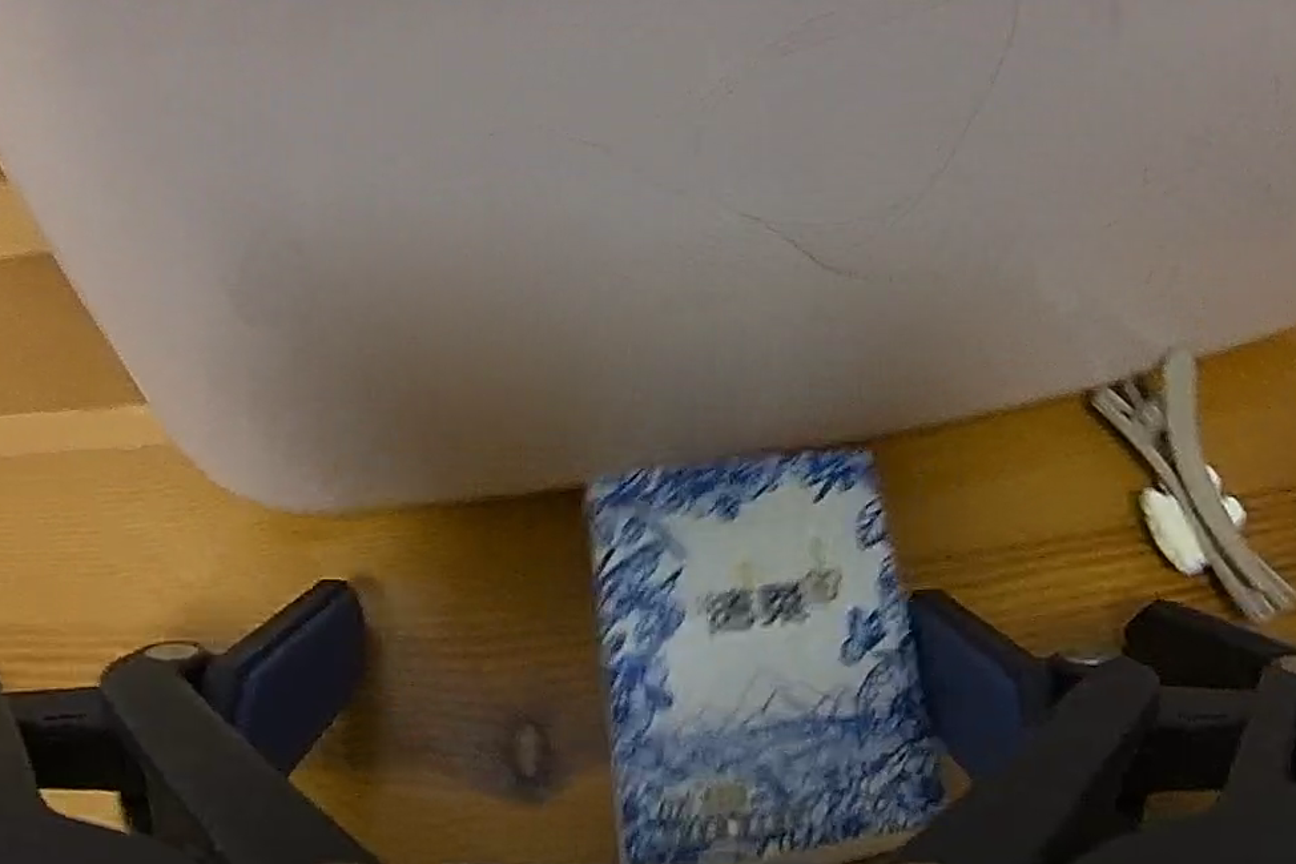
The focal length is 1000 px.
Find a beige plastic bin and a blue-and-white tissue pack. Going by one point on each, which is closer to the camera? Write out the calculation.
Beige plastic bin: at (628, 25), depth ≈ 8.6 cm
Blue-and-white tissue pack: at (768, 716), depth ≈ 13.1 cm
Depths: 8.6 < 13.1
Closer: beige plastic bin
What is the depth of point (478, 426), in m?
0.143
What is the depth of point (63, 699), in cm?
8.9
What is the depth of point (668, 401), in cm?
14.7
